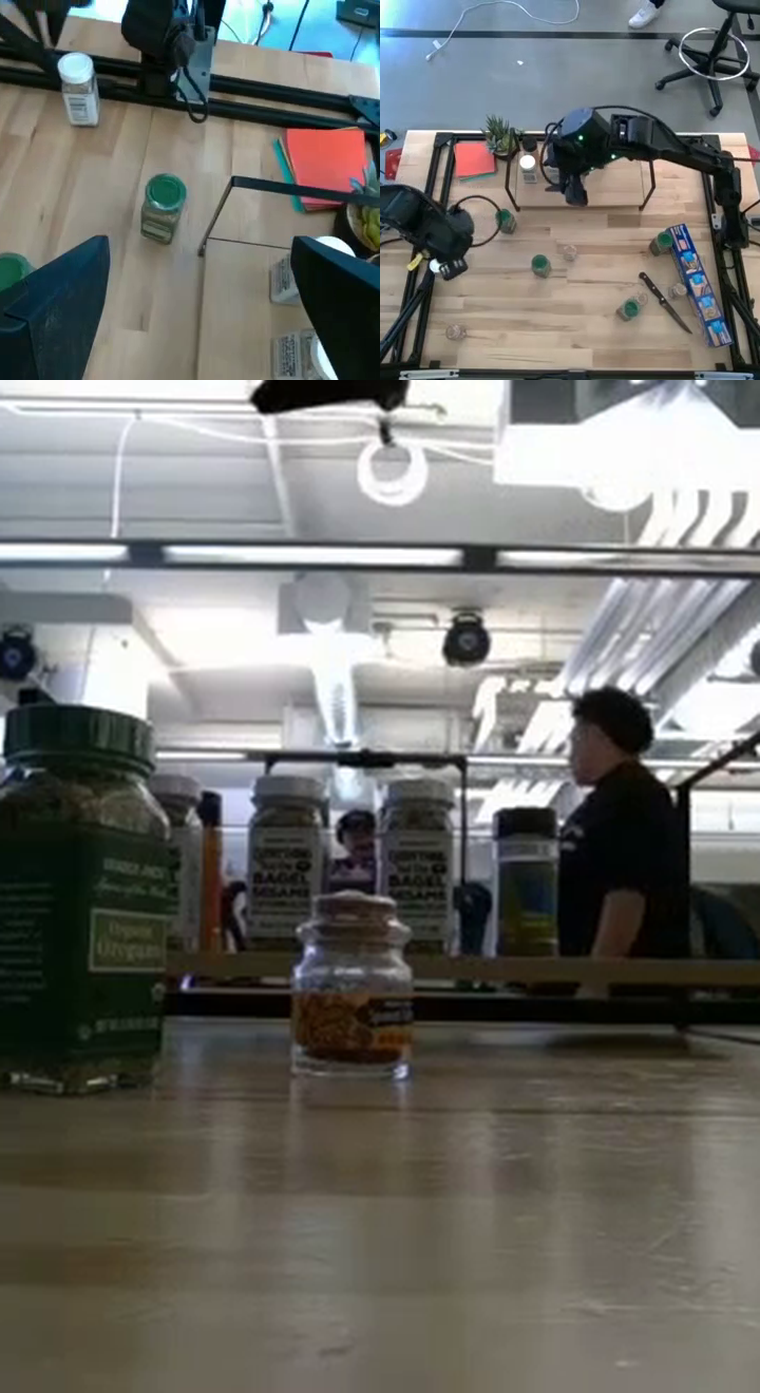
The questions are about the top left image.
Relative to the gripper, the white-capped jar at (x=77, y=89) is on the left.
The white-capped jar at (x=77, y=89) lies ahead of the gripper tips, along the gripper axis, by 14.9 inches.
